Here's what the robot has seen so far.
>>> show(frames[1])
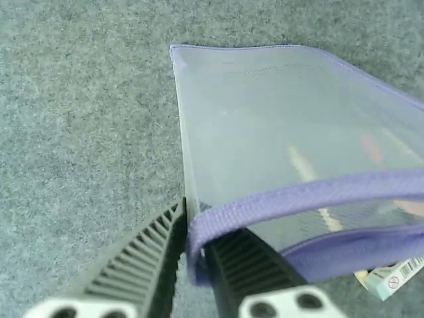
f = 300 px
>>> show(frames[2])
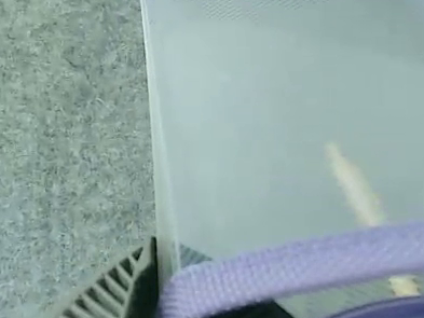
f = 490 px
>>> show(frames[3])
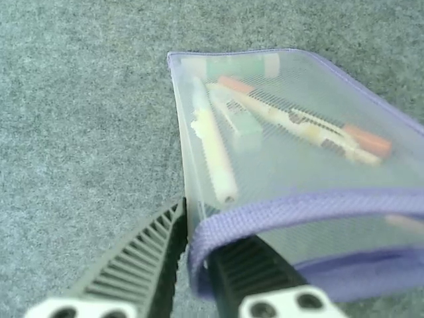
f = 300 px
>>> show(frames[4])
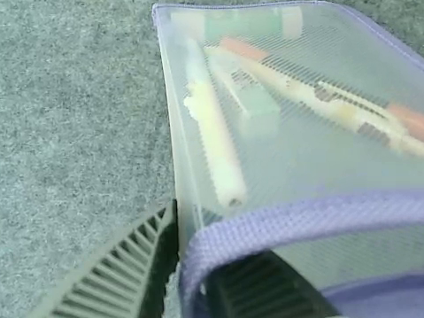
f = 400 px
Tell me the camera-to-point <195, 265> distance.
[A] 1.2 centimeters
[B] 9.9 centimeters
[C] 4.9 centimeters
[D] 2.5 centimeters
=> [B]
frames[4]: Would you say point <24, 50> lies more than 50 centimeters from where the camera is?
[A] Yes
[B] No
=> [B]
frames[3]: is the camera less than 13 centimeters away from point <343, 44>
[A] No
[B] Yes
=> [A]
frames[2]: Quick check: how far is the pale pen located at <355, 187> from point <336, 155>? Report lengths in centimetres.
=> 2.0 centimeters
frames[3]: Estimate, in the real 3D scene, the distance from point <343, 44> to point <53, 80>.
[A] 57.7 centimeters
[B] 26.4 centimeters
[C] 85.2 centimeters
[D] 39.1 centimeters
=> [B]
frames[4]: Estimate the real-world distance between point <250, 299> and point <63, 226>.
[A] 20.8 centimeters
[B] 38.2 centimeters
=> [A]
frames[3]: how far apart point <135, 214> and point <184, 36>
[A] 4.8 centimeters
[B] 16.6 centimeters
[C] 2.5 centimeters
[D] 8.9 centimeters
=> [B]
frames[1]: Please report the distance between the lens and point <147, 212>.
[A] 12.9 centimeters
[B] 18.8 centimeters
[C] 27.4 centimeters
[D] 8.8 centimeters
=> [C]
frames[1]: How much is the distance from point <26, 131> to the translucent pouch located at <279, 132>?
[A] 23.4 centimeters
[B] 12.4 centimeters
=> [A]
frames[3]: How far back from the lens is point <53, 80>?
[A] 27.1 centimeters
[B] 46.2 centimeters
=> [A]
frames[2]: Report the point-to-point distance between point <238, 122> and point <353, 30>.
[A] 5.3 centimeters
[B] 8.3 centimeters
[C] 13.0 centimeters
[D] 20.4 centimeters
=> [B]
